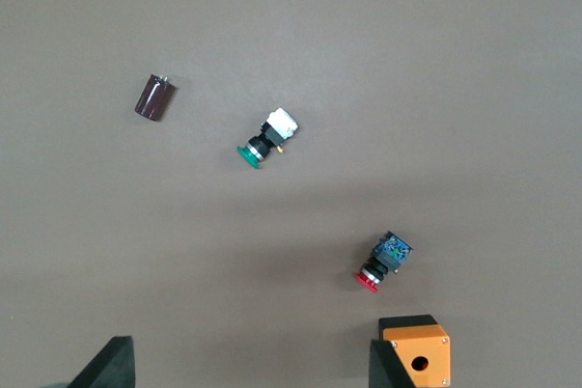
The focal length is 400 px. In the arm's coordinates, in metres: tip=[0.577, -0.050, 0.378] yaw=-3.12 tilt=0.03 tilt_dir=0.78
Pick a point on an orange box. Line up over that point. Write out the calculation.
Orange box: at (416, 350)
Where the gripper would land: (278, 206)
Offset right in the image ≈ 0.174 m
Offset up in the image ≈ -0.176 m
Image right, in the arm's axes = (cos(yaw), sin(yaw)) = (cos(-3.12), sin(-3.12)) = (-1.000, -0.022)
Image up, in the arm's axes = (-sin(yaw), cos(yaw)) = (0.022, -1.000)
Move = offset right · image right + offset up · image up = 0.174 · (-1.000, -0.022) + (-0.176) · (0.022, -1.000) = (-0.178, 0.172) m
New position = tip + move = (0.577, -0.050) + (-0.178, 0.172) = (0.399, 0.122) m
Distance to move = √((-0.178)² + 0.172²) = 0.248 m
Lined up already (within 0.02 m)? 0.248 ≥ 0.02, so no
